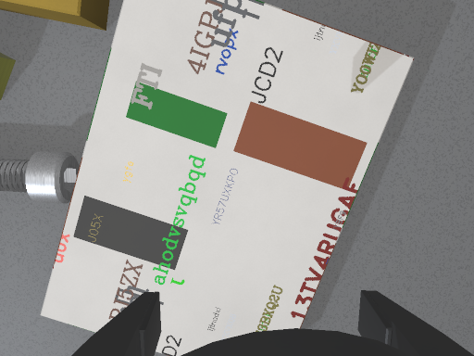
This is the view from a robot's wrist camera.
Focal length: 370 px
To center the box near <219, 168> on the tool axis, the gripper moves 0.016 meters left and 0.036 meters up.
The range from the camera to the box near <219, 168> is 0.201 meters.
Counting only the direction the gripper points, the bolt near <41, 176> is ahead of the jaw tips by 0.087 meters.
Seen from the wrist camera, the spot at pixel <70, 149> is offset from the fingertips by 0.112 meters left.
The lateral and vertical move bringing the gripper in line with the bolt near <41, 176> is 0.117 meters left and 0.030 meters up.
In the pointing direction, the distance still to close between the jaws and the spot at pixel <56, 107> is 0.118 meters.
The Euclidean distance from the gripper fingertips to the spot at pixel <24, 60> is 0.204 meters.
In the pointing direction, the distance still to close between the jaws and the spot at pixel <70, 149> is 0.117 meters.
